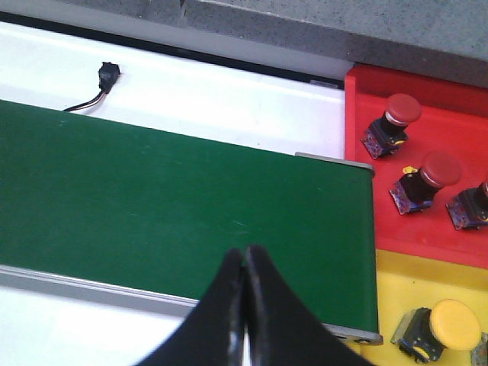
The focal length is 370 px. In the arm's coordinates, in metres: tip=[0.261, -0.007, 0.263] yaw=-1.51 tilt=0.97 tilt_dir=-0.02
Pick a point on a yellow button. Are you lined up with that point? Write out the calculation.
Yellow button: pixel (446, 329)
Spot straight below the gripper: below the picture
Gap right in the picture ≈ 0.166 m
Gap up in the picture ≈ 0.026 m
Picture right, in the arm's axes = (cos(yaw), sin(yaw)) = (cos(-1.51), sin(-1.51)) = (0.061, -0.998)
Picture up, in the arm's axes = (-sin(yaw), cos(yaw)) = (0.998, 0.061)
Move = gap right × picture right + gap up × picture up = 0.166 × (0.061, -0.998) + 0.026 × (0.998, 0.061) = (0.036, -0.164) m
Goal = tip + move = (0.261, -0.007) + (0.036, -0.164) = (0.297, -0.171) m
Distance to move = √(0.036² + (-0.164)²) = 0.168 m
Lined up (within 0.02 m)? 0.168 ≥ 0.02, so no
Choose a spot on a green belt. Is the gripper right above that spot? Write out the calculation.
Green belt: pixel (176, 207)
Spot straight below the gripper: below the picture
Gap right in the picture ≈ -0.042 m
Gap up in the picture ≈ 0.119 m
Picture right, in the arm's axes = (cos(yaw), sin(yaw)) = (cos(-1.51), sin(-1.51)) = (0.061, -0.998)
Picture up, in the arm's axes = (-sin(yaw), cos(yaw)) = (0.998, 0.061)
Move = gap right × picture right + gap up × picture up = -0.042 × (0.061, -0.998) + 0.119 × (0.998, 0.061) = (0.116, 0.049) m
Goal = tip + move = (0.261, -0.007) + (0.116, 0.049) = (0.377, 0.042) m
Distance to move = √(0.116² + 0.049²) = 0.126 m
Lined up (within 0.02 m)? 0.126 ≥ 0.02, so no
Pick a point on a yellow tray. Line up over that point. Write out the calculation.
Yellow tray: pixel (404, 286)
Spot straight below the gripper: below the picture
Gap right in the picture ≈ 0.181 m
Gap up in the picture ≈ 0.082 m
Picture right, in the arm's axes = (cos(yaw), sin(yaw)) = (cos(-1.51), sin(-1.51)) = (0.061, -0.998)
Picture up, in the arm's axes = (-sin(yaw), cos(yaw)) = (0.998, 0.061)
Move = gap right × picture right + gap up × picture up = 0.181 × (0.061, -0.998) + 0.082 × (0.998, 0.061) = (0.093, -0.176) m
Goal = tip + move = (0.261, -0.007) + (0.093, -0.176) = (0.354, -0.183) m
Distance to move = √(0.093² + (-0.176)²) = 0.199 m
Lined up before moving (within 0.02 m)? 0.199 ≥ 0.02, so no
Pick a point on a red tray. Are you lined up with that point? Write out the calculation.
Red tray: pixel (387, 225)
Spot straight below the gripper: below the picture
Gap right in the picture ≈ 0.178 m
Gap up in the picture ≈ 0.146 m
Picture right, in the arm's axes = (cos(yaw), sin(yaw)) = (cos(-1.51), sin(-1.51)) = (0.061, -0.998)
Picture up, in the arm's axes = (-sin(yaw), cos(yaw)) = (0.998, 0.061)
Move = gap right × picture right + gap up × picture up = 0.178 × (0.061, -0.998) + 0.146 × (0.998, 0.061) = (0.157, -0.169) m
Goal = tip + move = (0.261, -0.007) + (0.157, -0.169) = (0.418, -0.176) m
Distance to move = √(0.157² + (-0.169)²) = 0.231 m
Lined up (within 0.02 m)? 0.231 ≥ 0.02, so no
